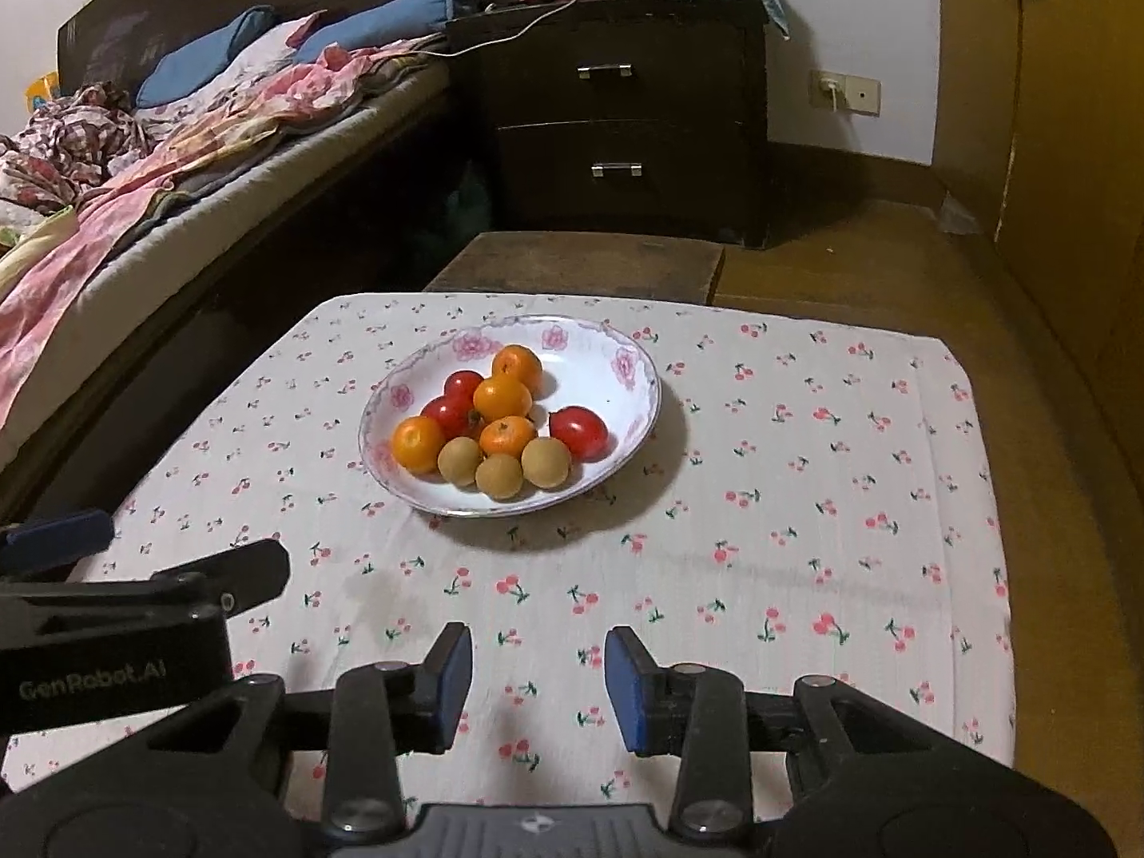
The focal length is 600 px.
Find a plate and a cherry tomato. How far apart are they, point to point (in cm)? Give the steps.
Plate: pixel (594, 369), depth ≈ 39.7 cm
Cherry tomato: pixel (448, 412), depth ≈ 36.3 cm
Gap across the image ≈ 10.0 cm
Depth gap = 39.7 − 36.3 = 3.4 cm
Distance = √(gap across the image² + depth gap²) = √(10.0² + 3.4²) = 10.6 cm
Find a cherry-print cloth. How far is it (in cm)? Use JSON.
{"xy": [803, 517], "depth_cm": 30.5}
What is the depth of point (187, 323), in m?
0.493
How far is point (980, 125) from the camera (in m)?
0.728
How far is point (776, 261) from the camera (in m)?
1.003
